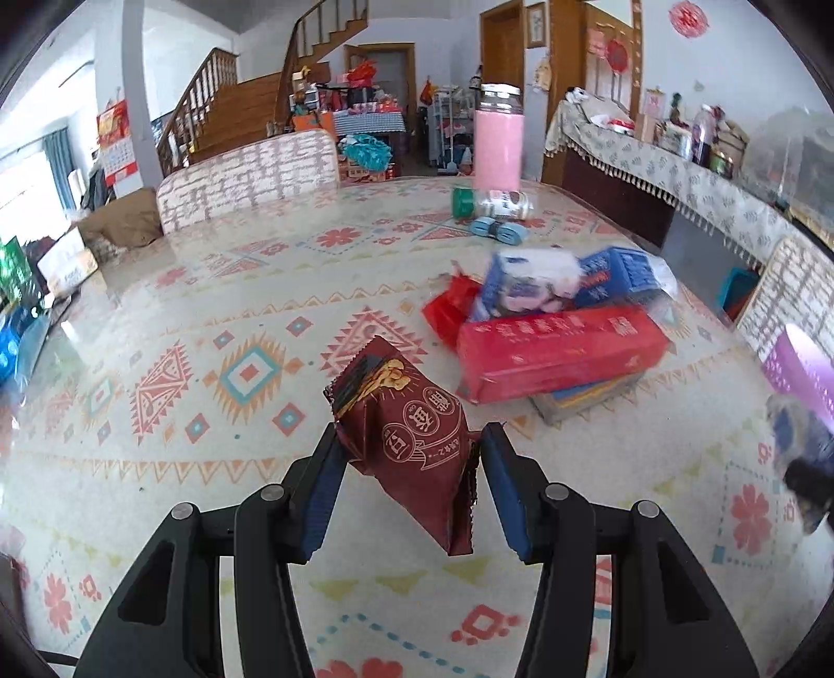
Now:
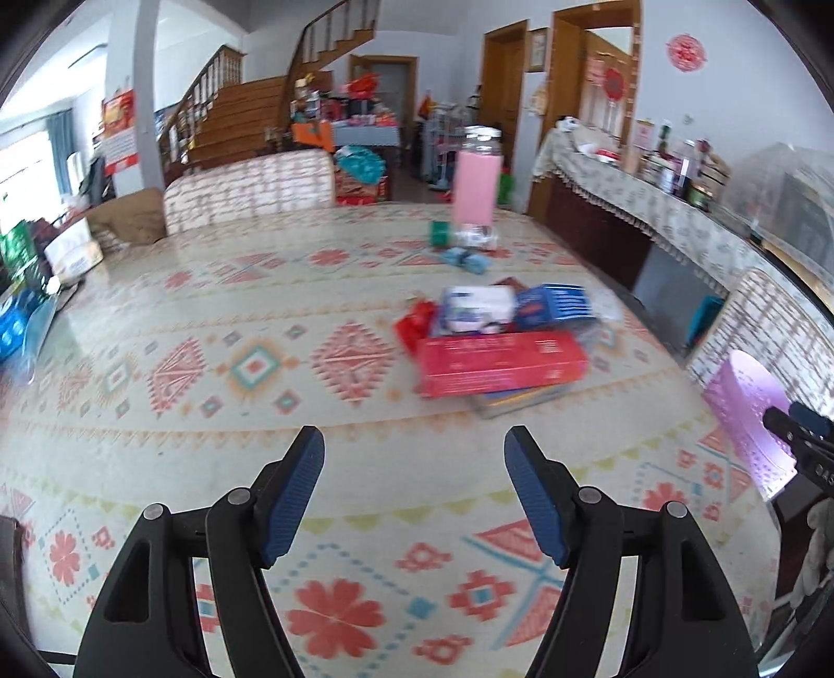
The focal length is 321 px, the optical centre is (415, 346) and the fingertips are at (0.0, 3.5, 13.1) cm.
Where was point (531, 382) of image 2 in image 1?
[607, 373]
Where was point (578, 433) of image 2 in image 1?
[660, 433]
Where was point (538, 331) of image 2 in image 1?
[606, 307]
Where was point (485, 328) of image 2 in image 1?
[545, 305]
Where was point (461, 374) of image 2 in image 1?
[521, 368]
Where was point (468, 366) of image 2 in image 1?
[529, 357]
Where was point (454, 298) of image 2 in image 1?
[508, 265]
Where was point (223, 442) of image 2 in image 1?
[210, 474]
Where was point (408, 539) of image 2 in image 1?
[462, 600]
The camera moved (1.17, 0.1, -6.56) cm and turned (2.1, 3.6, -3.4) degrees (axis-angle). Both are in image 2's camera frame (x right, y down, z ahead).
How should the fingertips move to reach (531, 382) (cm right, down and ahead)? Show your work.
In image 1: (607, 373)
Lens distortion: too large to triangulate
Depth by eye ≈ 23.8 cm
Right of the camera ≈ 9.1 cm
Down from the camera ≈ 2.8 cm
From the fingertips = (right, down, depth) - fingertips = (9.1, 2.8, 23.8) - (0.0, 3.5, 13.1) = (9.1, -0.7, 10.7) cm
Between the fingers? no
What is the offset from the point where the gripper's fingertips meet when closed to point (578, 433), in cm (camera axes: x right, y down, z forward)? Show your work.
In image 1: (660, 433)
Lens distortion: too large to triangulate
Depth by eye ≈ 23.2 cm
Right of the camera ≈ 13.4 cm
Down from the camera ≈ 7.1 cm
From the fingertips = (right, down, depth) - fingertips = (13.4, 7.1, 23.2) - (0.0, 3.5, 13.1) = (13.4, 3.6, 10.1) cm
Between the fingers? no
